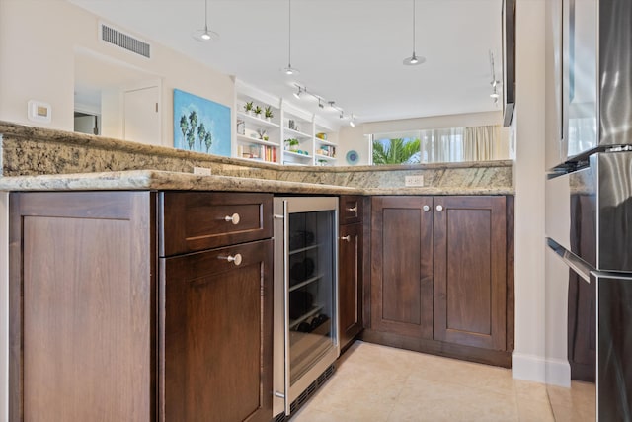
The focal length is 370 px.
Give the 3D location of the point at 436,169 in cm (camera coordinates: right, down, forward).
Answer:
(75, -26, 229)

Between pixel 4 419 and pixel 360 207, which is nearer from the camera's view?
pixel 4 419

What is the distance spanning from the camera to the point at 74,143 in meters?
1.20

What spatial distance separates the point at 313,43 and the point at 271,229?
11.3ft

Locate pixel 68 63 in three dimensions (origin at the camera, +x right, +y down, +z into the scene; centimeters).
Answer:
(-216, -129, 325)

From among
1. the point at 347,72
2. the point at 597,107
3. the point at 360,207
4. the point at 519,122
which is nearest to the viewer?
the point at 597,107

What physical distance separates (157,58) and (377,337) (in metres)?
3.71

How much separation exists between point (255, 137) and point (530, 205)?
457 cm

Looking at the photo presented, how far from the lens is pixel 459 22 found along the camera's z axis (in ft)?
11.8

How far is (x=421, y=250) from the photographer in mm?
2010

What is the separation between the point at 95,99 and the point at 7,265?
17.2ft

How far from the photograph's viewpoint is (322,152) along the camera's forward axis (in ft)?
26.2

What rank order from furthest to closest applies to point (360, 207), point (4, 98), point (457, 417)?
point (4, 98), point (360, 207), point (457, 417)

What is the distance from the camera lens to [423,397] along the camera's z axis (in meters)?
1.62

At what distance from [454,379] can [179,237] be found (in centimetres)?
153

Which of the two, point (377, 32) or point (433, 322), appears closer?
point (433, 322)

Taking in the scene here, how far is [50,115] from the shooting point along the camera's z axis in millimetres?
3133

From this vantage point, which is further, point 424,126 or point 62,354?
point 424,126

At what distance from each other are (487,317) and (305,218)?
1083mm

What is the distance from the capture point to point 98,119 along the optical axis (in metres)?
6.27

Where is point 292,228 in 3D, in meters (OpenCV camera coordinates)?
(-0.09, 0.07, 1.45)

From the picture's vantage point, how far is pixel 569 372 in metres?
1.09

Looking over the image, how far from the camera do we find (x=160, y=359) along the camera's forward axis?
33.1 inches
